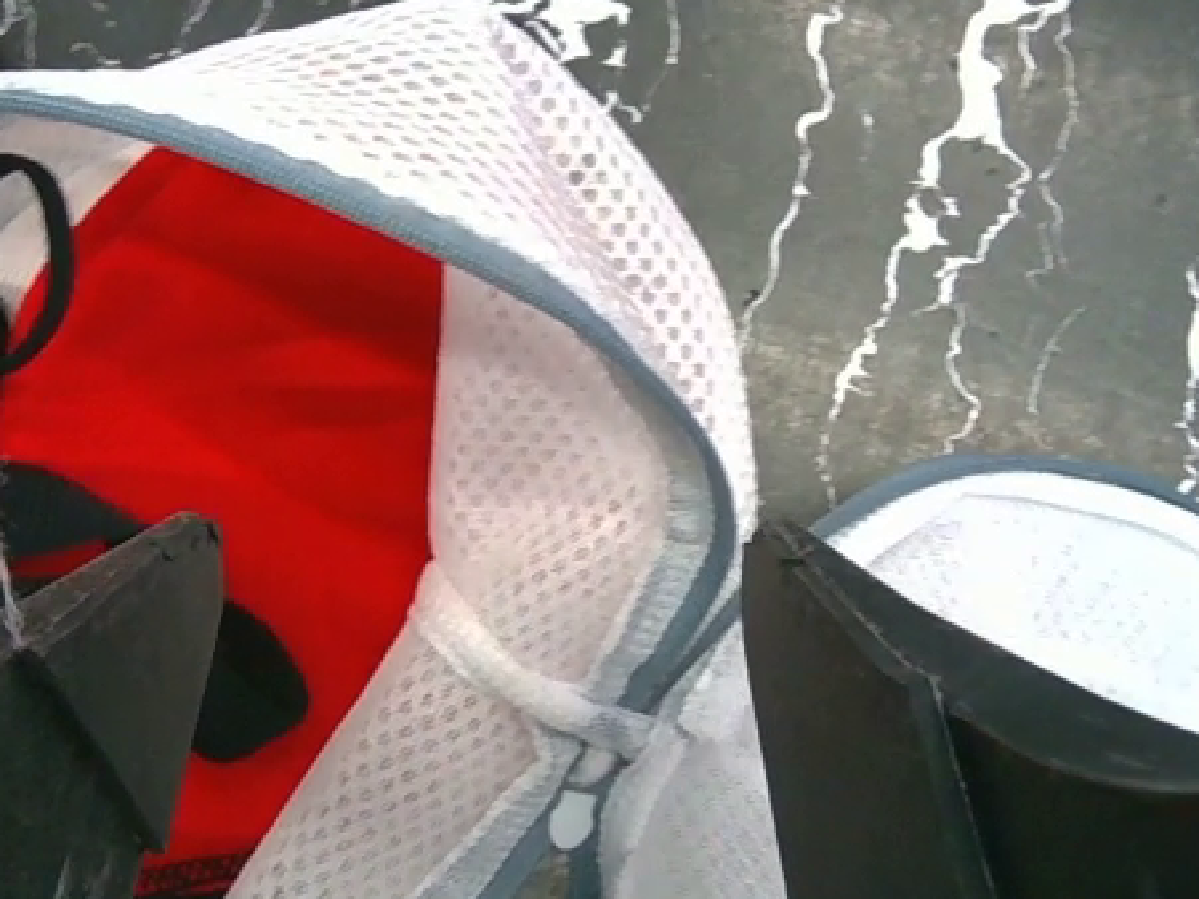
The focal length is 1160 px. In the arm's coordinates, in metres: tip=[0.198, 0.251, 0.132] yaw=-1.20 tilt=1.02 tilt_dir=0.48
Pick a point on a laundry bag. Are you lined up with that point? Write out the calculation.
Laundry bag: pixel (277, 283)
Going straight down, the gripper lands at: (527, 548)
Error right in the image: about -0.045 m
Error up in the image: about 0.047 m
Image right, in the arm's axes = (cos(yaw), sin(yaw)) = (cos(-1.20), sin(-1.20)) = (0.362, -0.932)
Image up, in the arm's axes = (-sin(yaw), cos(yaw)) = (0.932, 0.362)
Move = error right * image right + error up * image up = -0.045 * (0.362, -0.932) + 0.047 * (0.932, 0.362) = (0.028, 0.059) m
Goal = tip + move = (0.198, 0.251) + (0.028, 0.059) = (0.226, 0.310) m
Distance to move = sqrt(0.028^2 + 0.059^2) = 0.065 m
Lined up (within 0.02 m)? 0.065 >= 0.02, so no
